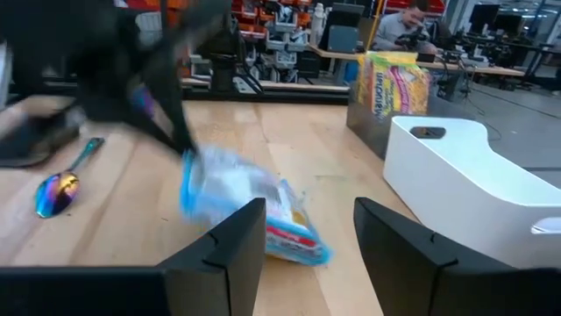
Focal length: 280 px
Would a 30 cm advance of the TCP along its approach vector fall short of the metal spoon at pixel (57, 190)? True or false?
False
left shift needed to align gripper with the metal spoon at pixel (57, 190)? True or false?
True
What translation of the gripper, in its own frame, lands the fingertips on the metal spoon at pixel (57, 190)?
23.3 cm left, 7.0 cm down and 15.3 cm forward
